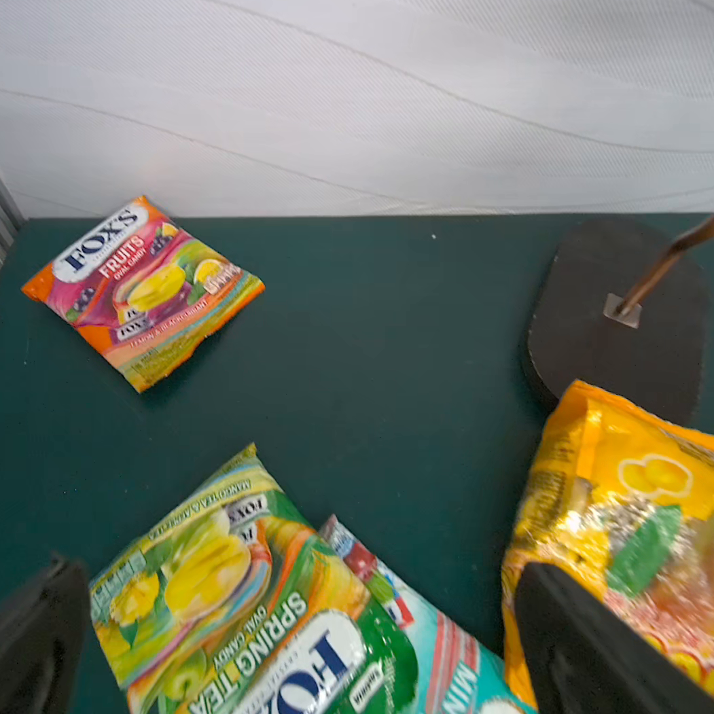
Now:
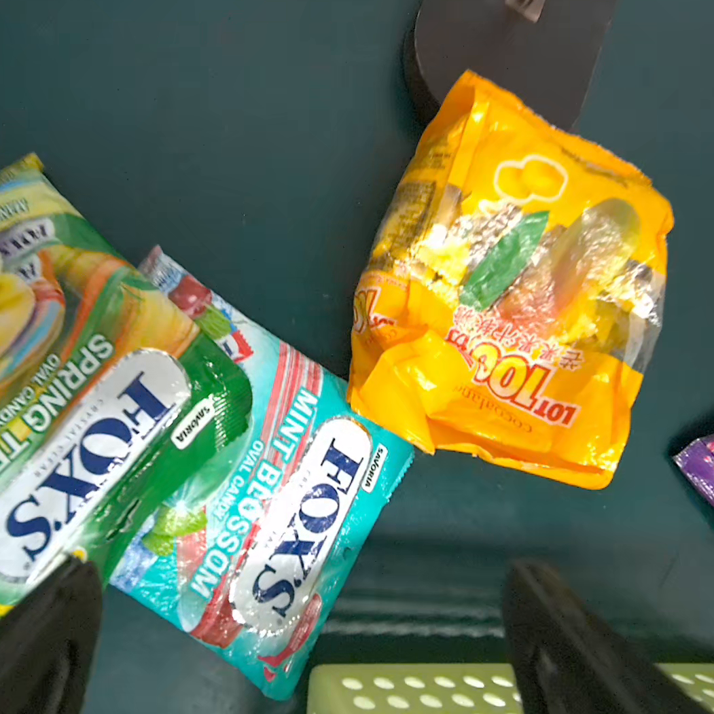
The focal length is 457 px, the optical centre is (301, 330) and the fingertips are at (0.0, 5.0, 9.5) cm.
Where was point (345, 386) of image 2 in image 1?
[502, 664]
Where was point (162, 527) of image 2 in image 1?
out of view
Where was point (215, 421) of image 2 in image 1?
[385, 687]
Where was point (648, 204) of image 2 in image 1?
out of view
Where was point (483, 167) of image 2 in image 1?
[606, 463]
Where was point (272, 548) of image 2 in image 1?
out of view
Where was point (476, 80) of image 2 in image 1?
[586, 388]
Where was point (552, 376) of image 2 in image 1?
out of view
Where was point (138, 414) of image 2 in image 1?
[324, 670]
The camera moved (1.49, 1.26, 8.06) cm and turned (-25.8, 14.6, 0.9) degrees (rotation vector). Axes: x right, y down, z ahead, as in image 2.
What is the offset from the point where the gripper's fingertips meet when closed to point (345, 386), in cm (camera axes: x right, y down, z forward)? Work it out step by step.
Match in image 1: (502, 664)
Lens distortion: small, but non-square pixels can throw off triangulation
Estimated depth ~ 23.3 cm
Right of the camera ~ 2.2 cm
Down from the camera ~ 2.7 cm
From the fingertips = (right, down, depth) - fingertips = (2.2, 2.7, 23.3) - (0.0, 5.0, 9.5) = (2.2, -2.3, 13.8) cm
Between the fingers? no
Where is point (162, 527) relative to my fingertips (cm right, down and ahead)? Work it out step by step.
Match in image 1: out of view, so can't triangulate
Estimated depth ~ 19.6 cm
Right of the camera ~ -6.0 cm
Down from the camera ~ 7.9 cm
From the fingertips = (right, down, depth) - fingertips = (-6.0, 7.9, 19.6) - (0.0, 5.0, 9.5) = (-6.0, 2.9, 10.1) cm
Between the fingers? no
